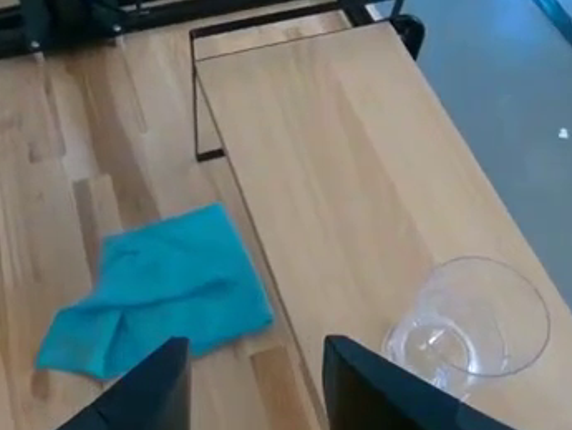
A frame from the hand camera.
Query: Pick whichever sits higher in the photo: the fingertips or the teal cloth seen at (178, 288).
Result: the teal cloth seen at (178, 288)
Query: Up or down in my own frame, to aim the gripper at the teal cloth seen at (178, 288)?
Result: down
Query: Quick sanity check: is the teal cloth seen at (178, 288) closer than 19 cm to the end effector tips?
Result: nope
